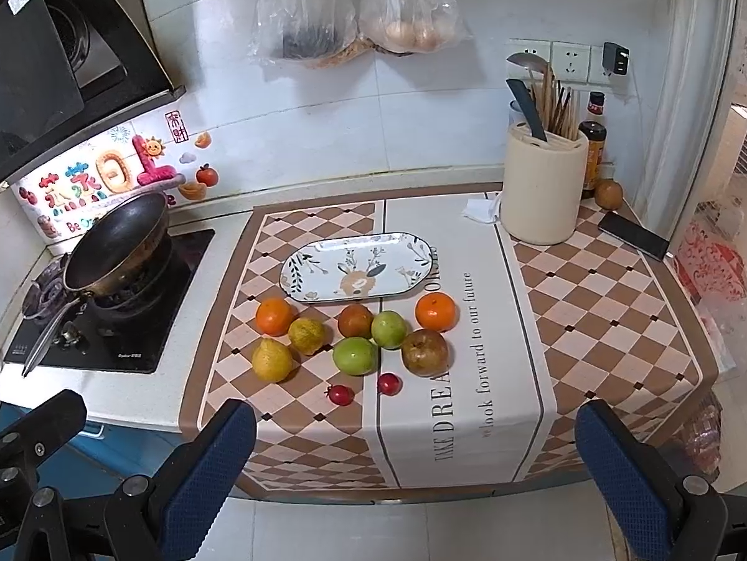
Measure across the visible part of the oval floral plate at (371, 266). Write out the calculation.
True size ≈ 27.8 cm
Edge pixels: (280, 276), (432, 260)
Size in the image = √((432 - 280)² + (276 - 260)²) = 153 px
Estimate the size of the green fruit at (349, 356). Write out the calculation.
True size ≈ 6.4 cm
Edge pixels: (333, 356), (378, 356)
Size in the image = 378 - 333 = 45 px
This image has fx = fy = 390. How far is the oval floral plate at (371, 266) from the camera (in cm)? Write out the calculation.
Depth = focal length · true size / size in the image = 390 · 27.8 / 153 = 70.9 cm
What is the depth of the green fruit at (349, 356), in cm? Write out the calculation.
Depth = focal length · true size / size in the image = 390 · 6.4 / 45 = 55.5 cm
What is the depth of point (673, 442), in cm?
87.5
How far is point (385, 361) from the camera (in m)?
0.56
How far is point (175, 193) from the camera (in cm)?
83.0
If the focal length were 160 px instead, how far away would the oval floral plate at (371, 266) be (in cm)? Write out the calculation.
Depth = focal length · true size / size in the image = 160 · 27.8 / 153 = 29.1 cm
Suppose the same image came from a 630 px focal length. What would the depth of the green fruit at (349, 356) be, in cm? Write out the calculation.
Depth = focal length · true size / size in the image = 630 · 6.4 / 45 = 89.6 cm
